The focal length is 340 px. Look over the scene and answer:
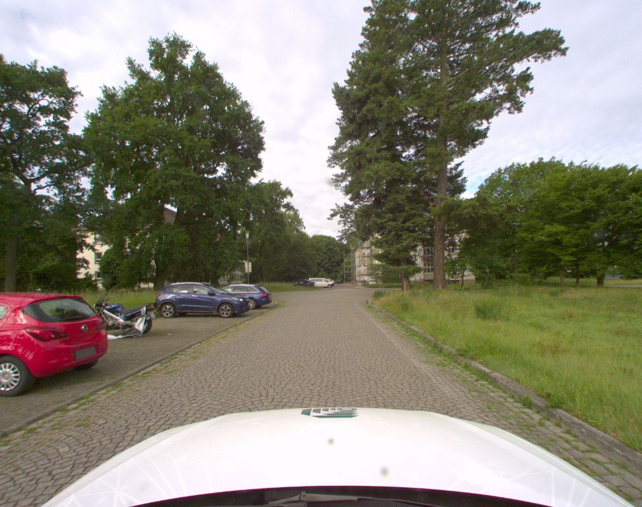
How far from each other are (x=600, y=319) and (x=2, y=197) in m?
31.3

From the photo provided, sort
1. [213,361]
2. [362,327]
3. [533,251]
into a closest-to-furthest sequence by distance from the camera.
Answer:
[213,361] < [362,327] < [533,251]

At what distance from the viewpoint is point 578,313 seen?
1124cm

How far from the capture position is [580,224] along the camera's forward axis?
30.4m

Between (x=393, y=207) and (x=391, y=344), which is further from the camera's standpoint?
(x=393, y=207)

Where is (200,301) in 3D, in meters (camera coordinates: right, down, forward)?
(-5.38, 2.11, 15.21)

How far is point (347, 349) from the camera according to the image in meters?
7.41

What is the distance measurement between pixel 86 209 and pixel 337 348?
86.4 feet

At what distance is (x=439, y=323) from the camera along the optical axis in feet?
32.8

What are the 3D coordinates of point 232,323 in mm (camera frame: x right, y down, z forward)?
(-3456, 2708, 13214)

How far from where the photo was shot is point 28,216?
26.5 m

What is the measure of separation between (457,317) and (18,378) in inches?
405

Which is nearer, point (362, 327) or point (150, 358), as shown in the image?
point (150, 358)

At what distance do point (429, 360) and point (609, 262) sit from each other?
103 ft

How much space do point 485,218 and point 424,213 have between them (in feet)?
18.3

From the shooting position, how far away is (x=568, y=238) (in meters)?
28.8

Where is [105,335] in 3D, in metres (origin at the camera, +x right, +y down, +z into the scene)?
(-4.00, 1.51, 6.31)

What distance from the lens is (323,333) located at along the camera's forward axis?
9.80 metres

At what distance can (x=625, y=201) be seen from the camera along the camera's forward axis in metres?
29.3

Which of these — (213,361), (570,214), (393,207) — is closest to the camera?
(213,361)

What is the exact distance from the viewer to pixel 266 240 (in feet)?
230

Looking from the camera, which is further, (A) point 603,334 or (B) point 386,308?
(B) point 386,308

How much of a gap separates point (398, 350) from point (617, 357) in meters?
3.86
